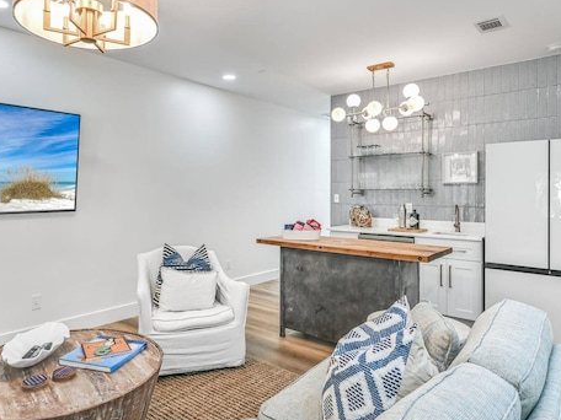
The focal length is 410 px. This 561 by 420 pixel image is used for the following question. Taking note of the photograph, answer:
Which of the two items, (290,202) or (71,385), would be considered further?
(290,202)

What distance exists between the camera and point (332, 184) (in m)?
5.76

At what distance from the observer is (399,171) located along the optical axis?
5.21 meters

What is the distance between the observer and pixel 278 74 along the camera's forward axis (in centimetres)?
457

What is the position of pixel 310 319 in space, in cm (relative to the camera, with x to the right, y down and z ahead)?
(25, 94, 367)

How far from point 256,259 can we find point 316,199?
1.78m

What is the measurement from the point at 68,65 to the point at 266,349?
121 inches

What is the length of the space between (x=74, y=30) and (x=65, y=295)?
2.59m

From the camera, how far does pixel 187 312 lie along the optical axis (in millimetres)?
3056

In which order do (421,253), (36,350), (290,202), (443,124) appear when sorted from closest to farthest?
(36,350)
(421,253)
(443,124)
(290,202)

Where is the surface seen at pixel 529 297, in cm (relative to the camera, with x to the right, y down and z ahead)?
(215, 76, 389)

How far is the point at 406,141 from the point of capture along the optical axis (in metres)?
5.16

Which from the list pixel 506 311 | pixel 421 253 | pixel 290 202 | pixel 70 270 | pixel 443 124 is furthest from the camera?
pixel 290 202

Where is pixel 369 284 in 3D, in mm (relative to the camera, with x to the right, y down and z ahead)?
(681, 573, 3344)

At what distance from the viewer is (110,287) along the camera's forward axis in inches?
159

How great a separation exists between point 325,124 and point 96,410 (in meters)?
6.34

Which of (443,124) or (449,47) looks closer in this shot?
(449,47)

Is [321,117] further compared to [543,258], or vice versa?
[321,117]

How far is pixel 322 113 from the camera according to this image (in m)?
6.89

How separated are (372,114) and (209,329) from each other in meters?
2.33

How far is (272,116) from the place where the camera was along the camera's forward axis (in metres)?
6.09

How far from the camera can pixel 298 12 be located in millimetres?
3044

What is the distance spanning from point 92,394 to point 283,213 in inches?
192
